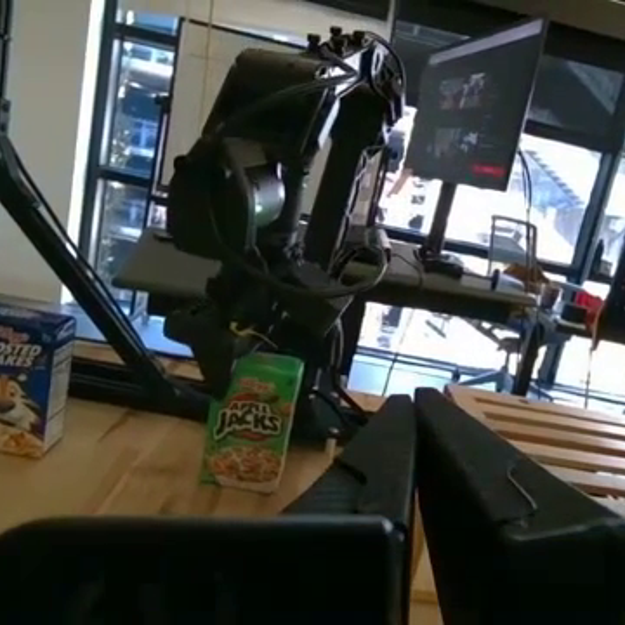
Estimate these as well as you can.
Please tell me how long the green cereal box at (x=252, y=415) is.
12.7 cm

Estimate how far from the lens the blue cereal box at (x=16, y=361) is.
47.3 cm

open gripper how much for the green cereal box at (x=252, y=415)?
7.3 cm

